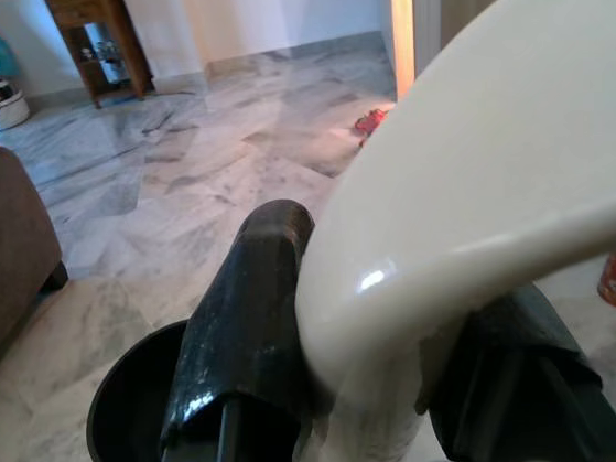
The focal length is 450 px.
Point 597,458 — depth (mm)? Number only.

69

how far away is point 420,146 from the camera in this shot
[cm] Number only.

6.9

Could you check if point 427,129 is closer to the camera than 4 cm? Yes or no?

no

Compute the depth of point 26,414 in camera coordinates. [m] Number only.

1.006

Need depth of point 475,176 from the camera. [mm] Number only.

60

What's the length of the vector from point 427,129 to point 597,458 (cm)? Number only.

5.7

